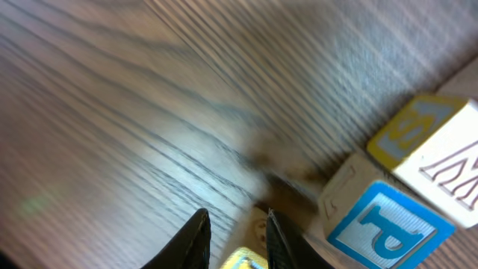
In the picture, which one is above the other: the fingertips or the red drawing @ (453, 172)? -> In the picture, the red drawing @ (453, 172) is above the fingertips.
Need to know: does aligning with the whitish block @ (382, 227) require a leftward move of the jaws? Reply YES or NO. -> NO
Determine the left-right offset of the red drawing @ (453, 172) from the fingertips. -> Close to 67 millimeters right.
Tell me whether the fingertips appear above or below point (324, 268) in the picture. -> In the picture, the fingertips are above point (324, 268).
